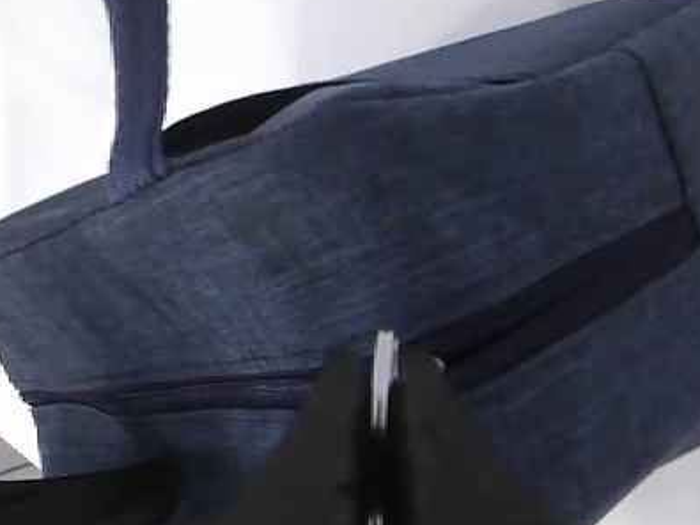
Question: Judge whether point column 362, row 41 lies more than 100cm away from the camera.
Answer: no

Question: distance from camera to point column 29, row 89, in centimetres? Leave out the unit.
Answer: 62

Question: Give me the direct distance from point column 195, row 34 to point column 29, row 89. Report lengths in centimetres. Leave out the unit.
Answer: 19

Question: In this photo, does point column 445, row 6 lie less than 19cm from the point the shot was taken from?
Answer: no

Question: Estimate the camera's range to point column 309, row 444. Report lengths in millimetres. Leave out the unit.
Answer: 92

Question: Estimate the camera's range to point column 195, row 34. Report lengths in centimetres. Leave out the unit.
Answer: 48

